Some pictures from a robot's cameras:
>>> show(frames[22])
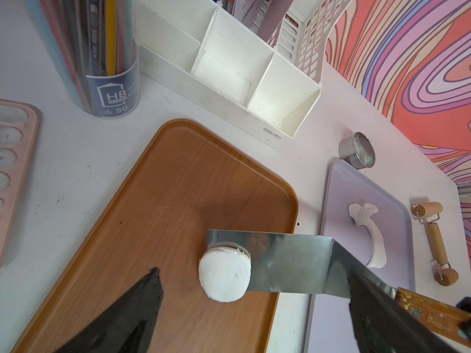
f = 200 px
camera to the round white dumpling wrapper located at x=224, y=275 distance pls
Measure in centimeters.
roughly 19.9 cm
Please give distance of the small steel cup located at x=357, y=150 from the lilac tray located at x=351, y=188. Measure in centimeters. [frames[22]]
roughly 7.3 cm
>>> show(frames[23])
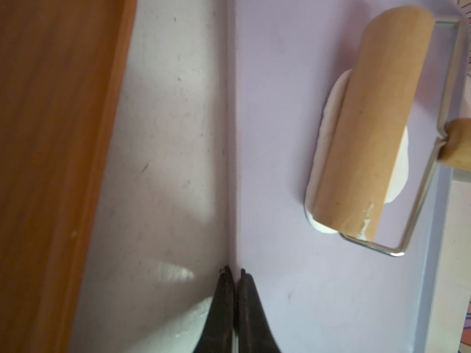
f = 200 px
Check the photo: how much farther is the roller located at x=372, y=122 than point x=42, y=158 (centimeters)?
roughly 4.3 cm
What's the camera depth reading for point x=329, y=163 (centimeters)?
roughly 11.1 cm
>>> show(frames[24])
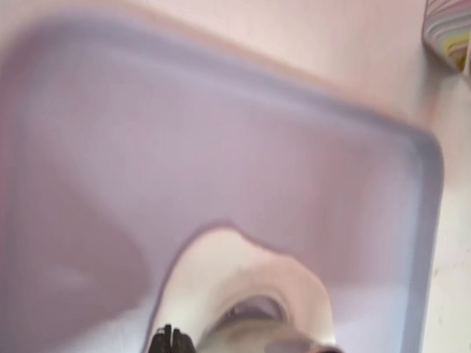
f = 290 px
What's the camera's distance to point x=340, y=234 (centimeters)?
roughly 18.5 cm
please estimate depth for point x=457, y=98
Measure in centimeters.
roughly 27.5 cm
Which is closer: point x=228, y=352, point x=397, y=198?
point x=228, y=352
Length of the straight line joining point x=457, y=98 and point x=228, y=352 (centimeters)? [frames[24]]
roughly 26.0 cm
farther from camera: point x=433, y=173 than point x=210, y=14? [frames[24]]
yes
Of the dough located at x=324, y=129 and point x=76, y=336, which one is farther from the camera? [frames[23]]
the dough located at x=324, y=129
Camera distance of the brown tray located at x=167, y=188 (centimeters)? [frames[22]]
roughly 24.1 cm
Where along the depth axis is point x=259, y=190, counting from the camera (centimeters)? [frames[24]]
roughly 14.1 cm
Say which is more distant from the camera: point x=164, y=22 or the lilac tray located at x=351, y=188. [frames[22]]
the lilac tray located at x=351, y=188
